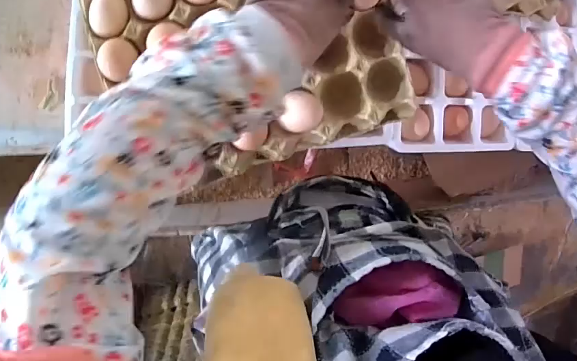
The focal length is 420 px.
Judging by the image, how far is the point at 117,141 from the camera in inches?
8.35

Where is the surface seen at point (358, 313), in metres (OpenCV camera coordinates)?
(0.045, 0.087, 0.263)

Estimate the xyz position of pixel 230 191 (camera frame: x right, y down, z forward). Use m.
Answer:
(-0.095, 0.018, 0.691)

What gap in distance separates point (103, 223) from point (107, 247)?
0.013m

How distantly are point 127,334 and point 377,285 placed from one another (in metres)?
0.165

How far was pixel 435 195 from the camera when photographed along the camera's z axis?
0.634 m

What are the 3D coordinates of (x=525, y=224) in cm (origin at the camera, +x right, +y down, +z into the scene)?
(99.9, 20.8, 157.4)

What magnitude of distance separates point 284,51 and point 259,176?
451 mm

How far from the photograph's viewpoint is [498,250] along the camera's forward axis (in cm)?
147.2

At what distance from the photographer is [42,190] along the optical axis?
19.9cm

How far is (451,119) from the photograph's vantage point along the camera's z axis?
1.652 feet

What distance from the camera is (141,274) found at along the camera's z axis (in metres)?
1.274

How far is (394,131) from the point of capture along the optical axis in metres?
0.494

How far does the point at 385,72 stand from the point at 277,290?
0.259 meters

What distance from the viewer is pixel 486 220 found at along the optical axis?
1.517m

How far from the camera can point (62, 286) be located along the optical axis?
0.177m
